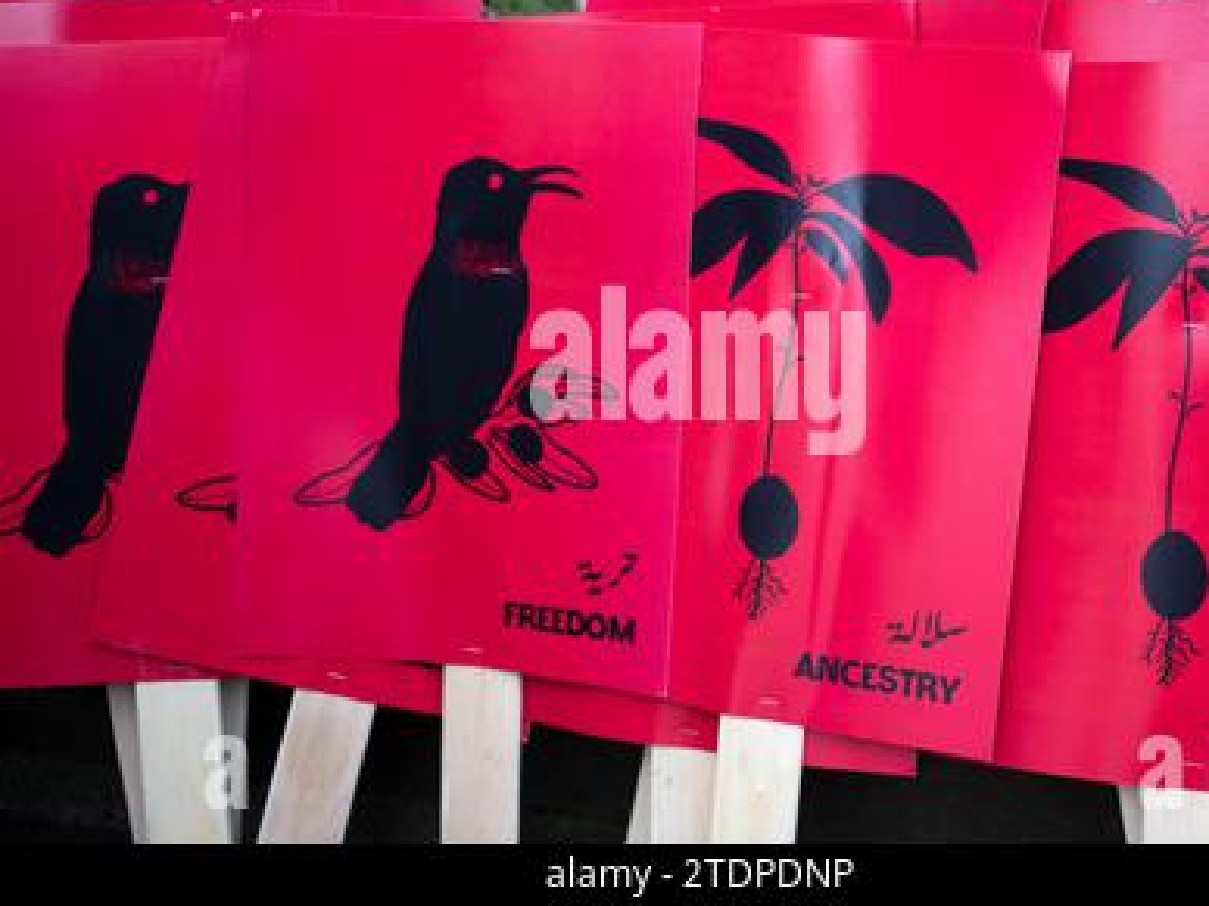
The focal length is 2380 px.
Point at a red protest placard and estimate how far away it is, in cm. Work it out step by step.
Location: (864, 381)
Edge pixels: (839, 730), (883, 45)
Size in pixels = √((883 - 839)² + (730 - 45)²) = 686 px
Physical size ≈ 58.0 cm
Depth = focal length · physical size / size in pixels = 2380 · 58.0 / 686 = 201.2 cm
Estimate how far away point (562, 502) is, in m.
2.060
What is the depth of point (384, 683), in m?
2.102
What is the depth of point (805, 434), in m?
2.019
